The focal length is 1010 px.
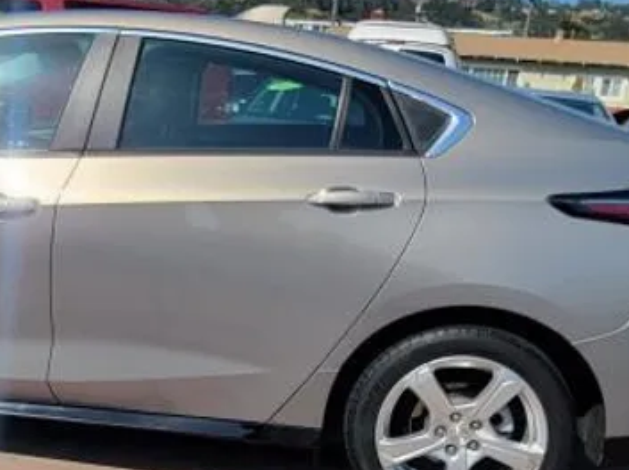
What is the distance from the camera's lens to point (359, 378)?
342cm

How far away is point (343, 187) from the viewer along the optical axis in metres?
3.32

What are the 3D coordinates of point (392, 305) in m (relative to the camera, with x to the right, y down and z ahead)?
(0.25, 0.23, 3.30)

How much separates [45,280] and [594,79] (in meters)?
59.4

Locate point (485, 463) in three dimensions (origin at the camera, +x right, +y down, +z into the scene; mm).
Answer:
(575, 775, 3468)

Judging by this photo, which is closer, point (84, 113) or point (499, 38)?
point (84, 113)

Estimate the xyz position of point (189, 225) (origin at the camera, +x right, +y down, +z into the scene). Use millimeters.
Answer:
(-406, -32, 3290)

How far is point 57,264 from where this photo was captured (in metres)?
3.32

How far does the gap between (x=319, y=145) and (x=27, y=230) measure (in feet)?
3.32

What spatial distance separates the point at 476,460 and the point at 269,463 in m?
0.88

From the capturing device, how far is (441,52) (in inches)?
528

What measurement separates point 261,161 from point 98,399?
0.99 metres

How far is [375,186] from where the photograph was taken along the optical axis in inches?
131

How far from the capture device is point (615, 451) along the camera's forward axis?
3.38 metres

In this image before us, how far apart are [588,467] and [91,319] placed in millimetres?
2121

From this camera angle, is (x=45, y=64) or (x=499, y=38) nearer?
(x=45, y=64)

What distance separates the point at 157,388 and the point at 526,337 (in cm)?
123

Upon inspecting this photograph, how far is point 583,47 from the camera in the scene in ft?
201

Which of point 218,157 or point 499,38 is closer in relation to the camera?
point 218,157

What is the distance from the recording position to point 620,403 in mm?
3325

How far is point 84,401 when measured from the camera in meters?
3.45
